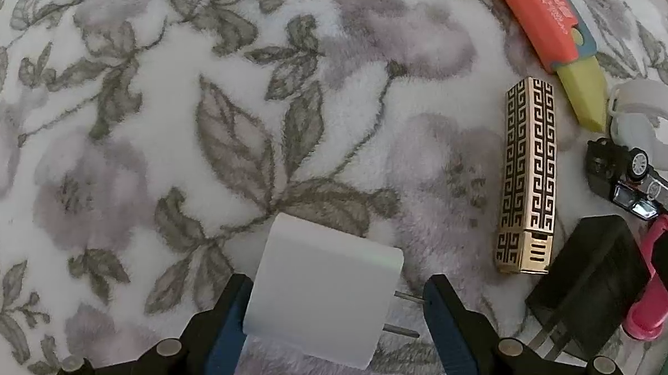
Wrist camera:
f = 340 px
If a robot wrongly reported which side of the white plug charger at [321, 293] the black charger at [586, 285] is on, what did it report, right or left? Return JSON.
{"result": "left"}
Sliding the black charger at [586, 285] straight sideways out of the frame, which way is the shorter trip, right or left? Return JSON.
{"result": "right"}
